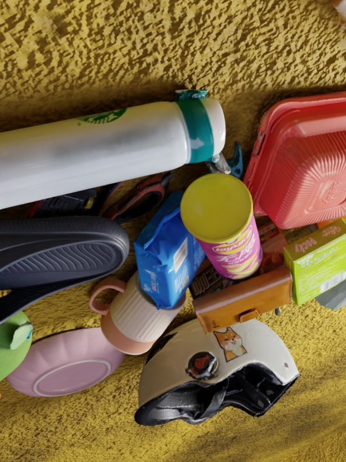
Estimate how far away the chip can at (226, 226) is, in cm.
66.9
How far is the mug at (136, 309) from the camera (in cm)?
80.4
